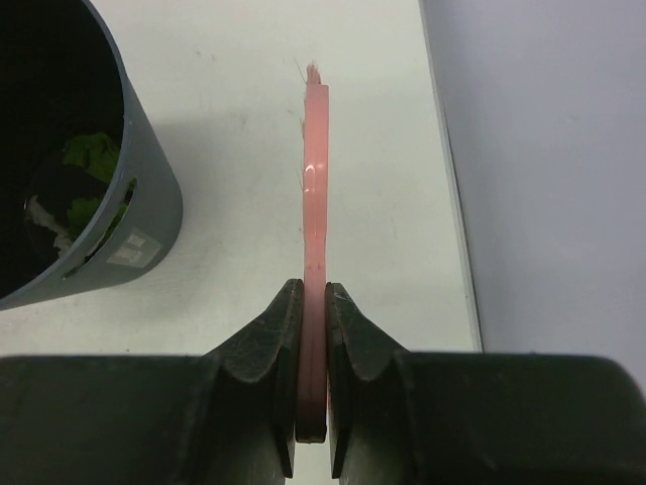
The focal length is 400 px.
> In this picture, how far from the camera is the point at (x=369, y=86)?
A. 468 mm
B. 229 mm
A
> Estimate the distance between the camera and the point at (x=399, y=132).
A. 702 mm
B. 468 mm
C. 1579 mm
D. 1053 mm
B
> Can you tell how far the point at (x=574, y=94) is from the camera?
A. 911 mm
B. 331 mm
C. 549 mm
B
